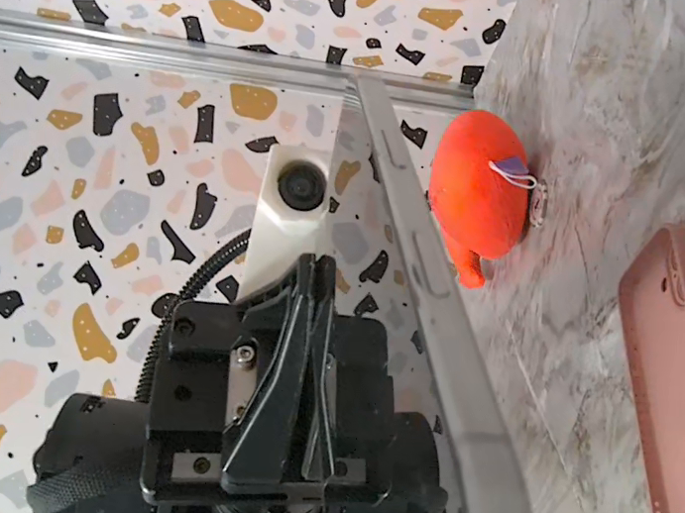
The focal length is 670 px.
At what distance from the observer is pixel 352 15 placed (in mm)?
848

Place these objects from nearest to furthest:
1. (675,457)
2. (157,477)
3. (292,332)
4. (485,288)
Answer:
(292,332) → (157,477) → (675,457) → (485,288)

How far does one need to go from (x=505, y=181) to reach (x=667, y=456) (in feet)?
0.961

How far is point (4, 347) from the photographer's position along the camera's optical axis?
33.69 inches

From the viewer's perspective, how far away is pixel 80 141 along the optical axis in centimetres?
92.3

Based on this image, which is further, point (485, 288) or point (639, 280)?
point (485, 288)

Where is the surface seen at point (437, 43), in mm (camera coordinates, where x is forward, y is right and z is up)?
(871, 132, 263)

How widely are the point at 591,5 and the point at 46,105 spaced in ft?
2.326

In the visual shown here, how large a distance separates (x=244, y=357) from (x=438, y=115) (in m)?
0.754

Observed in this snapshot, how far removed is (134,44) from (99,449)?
0.726 m

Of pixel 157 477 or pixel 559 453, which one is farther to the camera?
pixel 559 453

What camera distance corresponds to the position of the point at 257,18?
0.878 m

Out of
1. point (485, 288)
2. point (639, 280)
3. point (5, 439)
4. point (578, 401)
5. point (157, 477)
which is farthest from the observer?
point (5, 439)

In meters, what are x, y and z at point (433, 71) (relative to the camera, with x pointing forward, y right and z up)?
(0.930, 0.135, 0.243)

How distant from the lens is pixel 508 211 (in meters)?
0.588

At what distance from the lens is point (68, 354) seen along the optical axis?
856 mm

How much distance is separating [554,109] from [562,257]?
5.35 inches

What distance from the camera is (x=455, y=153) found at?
59.3cm

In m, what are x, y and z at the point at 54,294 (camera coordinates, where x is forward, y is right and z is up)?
(0.874, -0.338, -0.044)

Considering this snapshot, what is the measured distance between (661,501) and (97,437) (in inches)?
11.04

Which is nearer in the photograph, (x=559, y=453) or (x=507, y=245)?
(x=559, y=453)

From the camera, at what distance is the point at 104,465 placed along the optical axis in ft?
1.012

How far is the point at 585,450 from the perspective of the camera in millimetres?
441
